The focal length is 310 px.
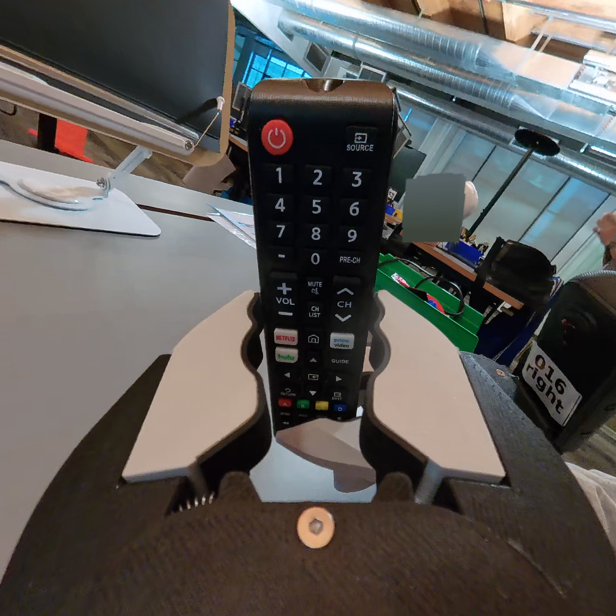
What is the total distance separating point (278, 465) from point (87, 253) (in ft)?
1.03

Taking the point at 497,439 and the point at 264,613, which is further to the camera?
the point at 497,439

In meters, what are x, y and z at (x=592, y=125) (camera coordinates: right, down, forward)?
(3.643, -2.325, 3.876)

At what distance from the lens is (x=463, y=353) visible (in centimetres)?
9.1

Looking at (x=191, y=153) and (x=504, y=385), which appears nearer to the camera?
(x=504, y=385)

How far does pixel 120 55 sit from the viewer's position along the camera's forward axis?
1.125 ft

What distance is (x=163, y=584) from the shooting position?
0.144ft

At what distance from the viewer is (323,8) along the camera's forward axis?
5109 mm

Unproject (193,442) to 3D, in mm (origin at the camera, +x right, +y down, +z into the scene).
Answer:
(-25, 29, 68)

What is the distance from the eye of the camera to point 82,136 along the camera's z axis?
2523 mm

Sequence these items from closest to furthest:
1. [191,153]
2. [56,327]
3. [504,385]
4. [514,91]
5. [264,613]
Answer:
1. [264,613]
2. [504,385]
3. [56,327]
4. [191,153]
5. [514,91]

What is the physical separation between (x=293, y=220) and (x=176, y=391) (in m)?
0.06

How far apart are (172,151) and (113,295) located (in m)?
0.21

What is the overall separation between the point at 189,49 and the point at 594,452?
3.69 meters

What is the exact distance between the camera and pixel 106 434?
0.07m

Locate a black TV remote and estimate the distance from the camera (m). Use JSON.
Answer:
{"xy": [318, 226], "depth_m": 0.104}

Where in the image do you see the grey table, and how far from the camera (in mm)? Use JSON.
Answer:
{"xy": [71, 326], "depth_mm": 266}

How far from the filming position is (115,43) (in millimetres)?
338

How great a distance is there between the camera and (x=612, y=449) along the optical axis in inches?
109.93
